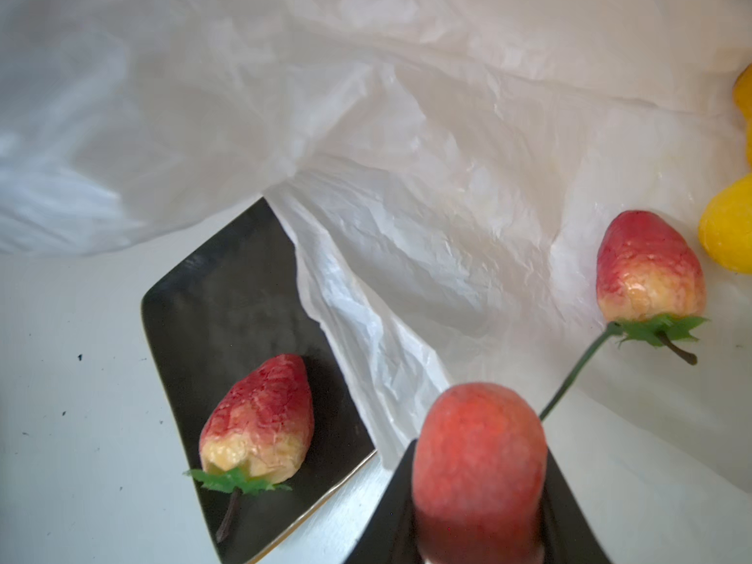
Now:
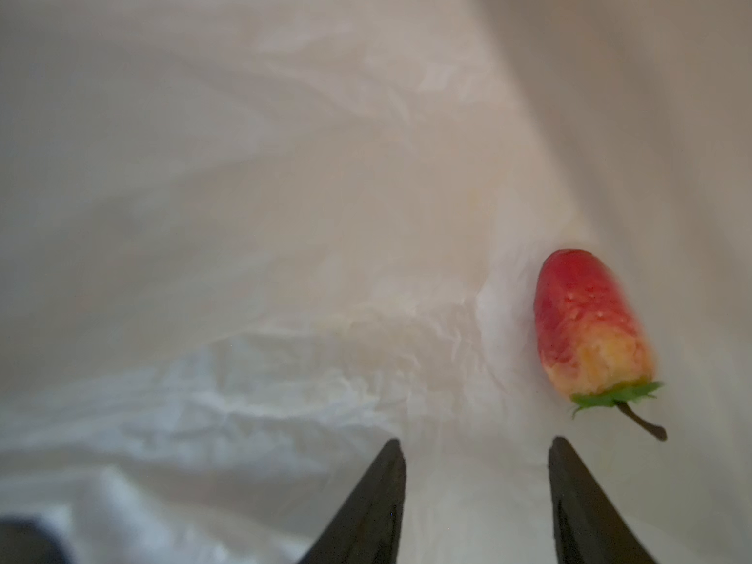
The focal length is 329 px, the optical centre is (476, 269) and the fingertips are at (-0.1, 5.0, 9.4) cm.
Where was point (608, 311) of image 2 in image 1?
[659, 255]
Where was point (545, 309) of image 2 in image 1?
[605, 252]
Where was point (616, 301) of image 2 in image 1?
[669, 249]
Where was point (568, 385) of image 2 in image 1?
[615, 312]
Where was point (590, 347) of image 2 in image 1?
[636, 280]
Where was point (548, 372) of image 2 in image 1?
[600, 303]
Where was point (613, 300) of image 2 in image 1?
[666, 248]
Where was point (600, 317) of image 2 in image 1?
[651, 259]
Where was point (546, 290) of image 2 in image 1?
[609, 239]
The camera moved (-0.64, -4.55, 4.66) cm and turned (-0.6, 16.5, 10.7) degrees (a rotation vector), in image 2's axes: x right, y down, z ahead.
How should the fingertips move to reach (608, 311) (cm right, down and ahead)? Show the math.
In image 1: (659, 255)
Lens distortion: small
Without the rotation = (659, 255) rotated by (0.6, -16.5, -10.7) degrees = (545, 231)
Parallax in y = 231 - 311 = -80 px
Pixels from centre = 231 - 269 = -38 px
Depth = (focal length · move down - pixels from centre · move ahead) / parallax = (329 · (-4.55) - (-38) · 4.66) / (-80) = (-1496.95 - (-177.08)) / (-80) = -1319.87 / (-80) = 16.5 cm
Right of the camera = (x - centre x) · depth / focal length = (608 - 476) · 16.5 / 329 = 6.6 cm
Down from the camera = (y - centre y) · depth / focal length = (311 - 269) · 16.5 / 329 = 2.1 cm
Offset = (right, down, depth) - fingertips = (6.6, 2.1, 16.5) - (-0.1, 5.0, 9.4) = (6.7, -2.9, 7.1) cm
Between the fingers? no
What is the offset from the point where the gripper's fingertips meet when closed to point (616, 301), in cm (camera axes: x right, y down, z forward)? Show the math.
In image 1: (669, 249)
Lens distortion: small
Without the rotation = (669, 249) rotated by (0.6, -16.5, -10.7) degrees = (552, 225)
Parallax in y = 225 - 301 = -76 px
Pixels from centre = 225 - 269 = -44 px
Depth = (focal length · move down - pixels from centre · move ahead) / parallax = (329 · (-4.55) - (-44) · 4.66) / (-76) = (-1496.95 - (-205.04)) / (-76) = -1291.91 / (-76) = 17.0 cm
Right of the camera = (x - centre x) · depth / focal length = (616 - 476) · 17.0 / 329 = 7.2 cm
Down from the camera = (y - centre y) · depth / focal length = (301 - 269) · 17.0 / 329 = 1.7 cm
Offset = (right, down, depth) - fingertips = (7.2, 1.7, 17.0) - (-0.1, 5.0, 9.4) = (7.3, -3.3, 7.6) cm
Between the fingers? no
